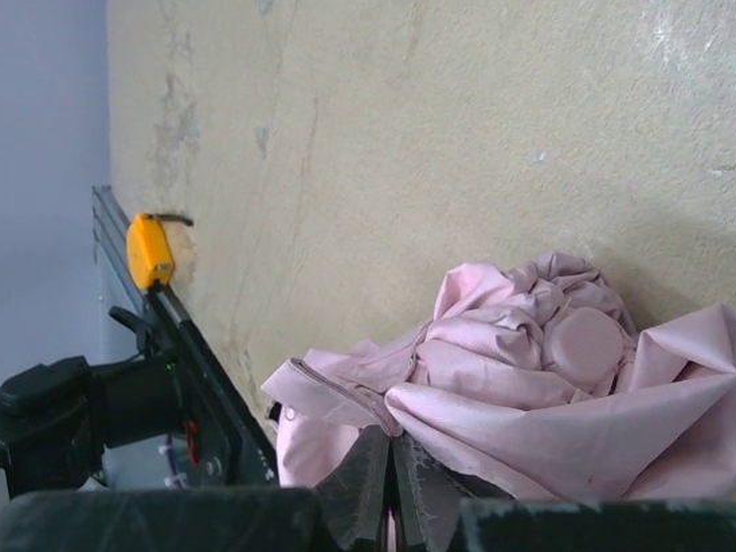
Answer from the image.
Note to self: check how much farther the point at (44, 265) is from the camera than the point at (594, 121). approximately 51.8 centimetres
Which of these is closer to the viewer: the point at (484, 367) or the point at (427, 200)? the point at (484, 367)
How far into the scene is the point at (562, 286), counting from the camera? approximately 14.0 centimetres
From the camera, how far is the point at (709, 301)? approximately 13.7 centimetres
